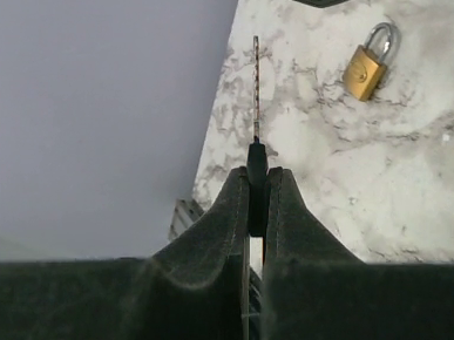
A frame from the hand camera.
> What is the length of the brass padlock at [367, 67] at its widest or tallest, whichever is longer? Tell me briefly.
close to 0.059 meters
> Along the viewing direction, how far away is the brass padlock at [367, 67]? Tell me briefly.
About 0.342 meters from the camera.
